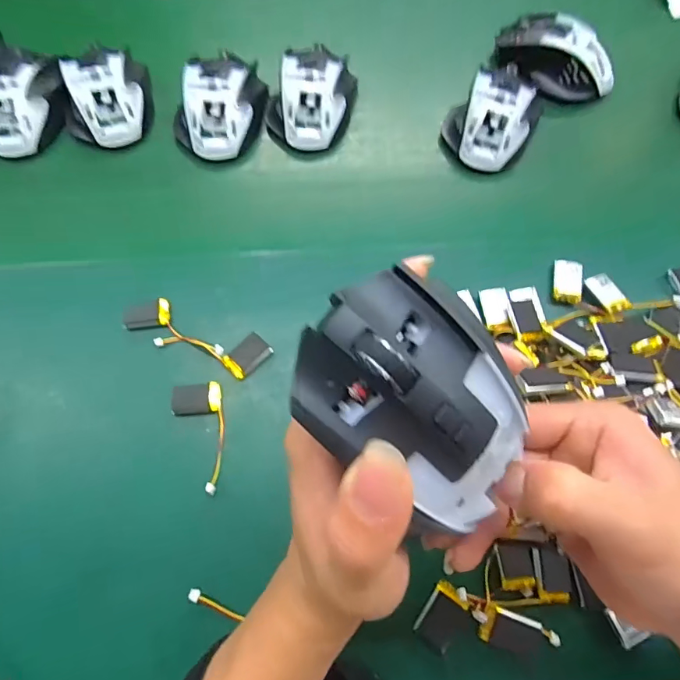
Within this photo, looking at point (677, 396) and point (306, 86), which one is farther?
point (306, 86)

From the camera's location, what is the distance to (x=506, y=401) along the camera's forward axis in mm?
152

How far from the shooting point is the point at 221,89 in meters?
0.390

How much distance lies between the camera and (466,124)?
39.3cm

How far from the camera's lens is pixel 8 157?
1.312ft

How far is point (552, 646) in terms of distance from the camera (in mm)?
263

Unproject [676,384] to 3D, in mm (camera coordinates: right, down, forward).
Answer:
(223, 30, 301)

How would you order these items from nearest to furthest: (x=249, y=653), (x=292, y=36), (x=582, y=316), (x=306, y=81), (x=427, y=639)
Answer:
(x=249, y=653), (x=427, y=639), (x=582, y=316), (x=306, y=81), (x=292, y=36)

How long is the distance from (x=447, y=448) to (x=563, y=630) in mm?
209

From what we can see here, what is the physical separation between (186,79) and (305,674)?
0.429m

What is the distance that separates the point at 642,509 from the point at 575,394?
12.8cm

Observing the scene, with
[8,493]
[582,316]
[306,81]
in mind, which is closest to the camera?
[8,493]

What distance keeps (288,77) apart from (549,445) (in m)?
0.365

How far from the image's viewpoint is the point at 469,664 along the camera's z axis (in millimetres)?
267

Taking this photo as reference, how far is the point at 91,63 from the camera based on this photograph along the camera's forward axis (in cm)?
39.6

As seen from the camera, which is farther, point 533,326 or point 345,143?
point 345,143

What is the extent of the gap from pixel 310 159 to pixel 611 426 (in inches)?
13.13

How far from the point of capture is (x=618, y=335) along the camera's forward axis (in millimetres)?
315

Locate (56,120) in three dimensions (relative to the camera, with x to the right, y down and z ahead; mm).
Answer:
(-254, -196, 407)

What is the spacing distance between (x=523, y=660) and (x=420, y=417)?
22.6 centimetres

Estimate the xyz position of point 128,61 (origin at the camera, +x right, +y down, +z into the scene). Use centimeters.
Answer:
(-19.3, -25.4, 41.4)

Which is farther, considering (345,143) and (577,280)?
(345,143)

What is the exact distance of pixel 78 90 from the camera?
390 millimetres
